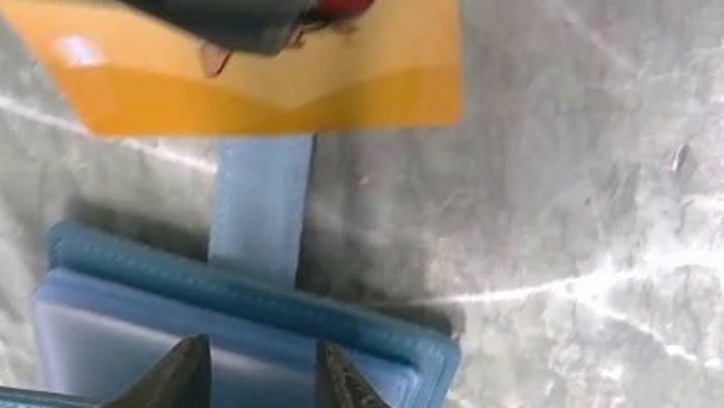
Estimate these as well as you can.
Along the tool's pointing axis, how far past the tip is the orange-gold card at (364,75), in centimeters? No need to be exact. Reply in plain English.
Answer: Something like 4 cm.
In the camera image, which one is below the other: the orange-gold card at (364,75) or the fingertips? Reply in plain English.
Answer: In the camera image, the fingertips are below the orange-gold card at (364,75).
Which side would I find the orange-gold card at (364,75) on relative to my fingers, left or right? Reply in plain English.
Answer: I'd say right.
